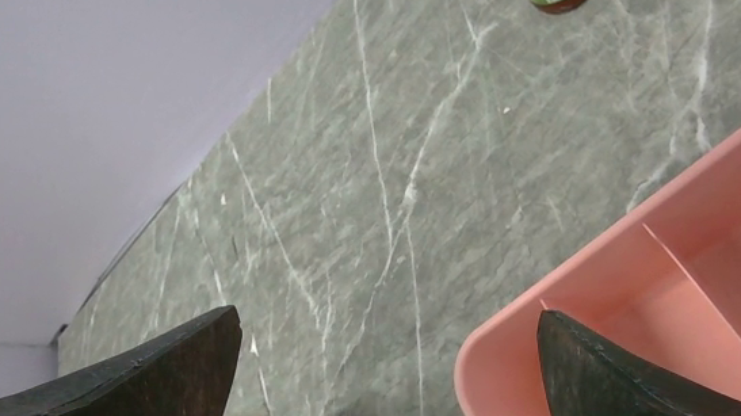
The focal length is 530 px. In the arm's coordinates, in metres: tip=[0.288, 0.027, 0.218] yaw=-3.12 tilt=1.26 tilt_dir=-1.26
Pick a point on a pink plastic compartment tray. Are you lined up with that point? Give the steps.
Pink plastic compartment tray: at (706, 282)
Going straight down, the gripper lands at: (641, 365)
Gap right in the picture: about 0.040 m
Gap up in the picture: about 0.041 m
Picture right, in the arm's axes = (cos(yaw), sin(yaw)) = (cos(-3.12), sin(-3.12)) = (-1.000, -0.022)
Picture up, in the arm's axes = (-sin(yaw), cos(yaw)) = (0.022, -1.000)
Move = gap right * picture right + gap up * picture up = 0.040 * (-1.000, -0.022) + 0.041 * (0.022, -1.000) = (-0.039, -0.042) m
Goal = tip + move = (0.288, 0.027) + (-0.039, -0.042) = (0.249, -0.015) m
Length of the move = sqrt((-0.039)^2 + (-0.042)^2) = 0.057 m
Lined up (within 0.02 m)? 0.057 >= 0.02, so no
